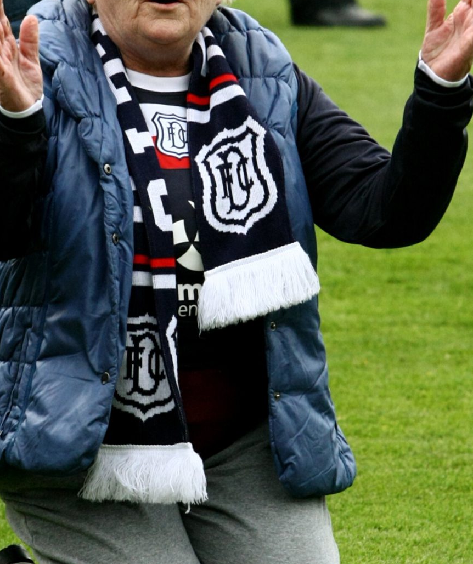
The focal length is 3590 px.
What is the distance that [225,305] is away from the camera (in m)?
5.95

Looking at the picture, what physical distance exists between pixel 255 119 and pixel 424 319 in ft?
14.4

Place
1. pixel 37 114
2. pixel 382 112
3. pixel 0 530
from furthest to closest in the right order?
pixel 382 112 → pixel 0 530 → pixel 37 114

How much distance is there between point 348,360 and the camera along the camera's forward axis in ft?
32.0

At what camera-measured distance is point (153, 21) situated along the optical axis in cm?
615

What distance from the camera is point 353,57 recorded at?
1739cm

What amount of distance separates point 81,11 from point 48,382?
0.82 m

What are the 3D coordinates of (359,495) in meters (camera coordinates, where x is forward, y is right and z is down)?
(7.84, 0.27, 0.47)

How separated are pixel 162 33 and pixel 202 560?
991 mm

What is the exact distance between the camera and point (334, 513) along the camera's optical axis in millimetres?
7645

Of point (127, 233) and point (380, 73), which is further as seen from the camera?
point (380, 73)

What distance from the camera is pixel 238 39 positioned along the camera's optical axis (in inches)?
253

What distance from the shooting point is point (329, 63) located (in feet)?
56.2

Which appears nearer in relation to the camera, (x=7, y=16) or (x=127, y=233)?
(x=127, y=233)

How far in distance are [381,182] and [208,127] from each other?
0.31 meters

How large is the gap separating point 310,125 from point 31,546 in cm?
90

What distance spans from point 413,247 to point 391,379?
2.53 metres

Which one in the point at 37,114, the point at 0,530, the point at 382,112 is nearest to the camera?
the point at 37,114

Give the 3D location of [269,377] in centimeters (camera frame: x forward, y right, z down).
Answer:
(609, 6, 16)

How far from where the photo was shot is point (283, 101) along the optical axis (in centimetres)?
632

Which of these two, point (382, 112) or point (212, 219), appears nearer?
point (212, 219)

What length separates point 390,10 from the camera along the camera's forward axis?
1970cm

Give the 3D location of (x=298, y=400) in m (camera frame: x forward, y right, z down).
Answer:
(6.12, 0.11, 0.20)
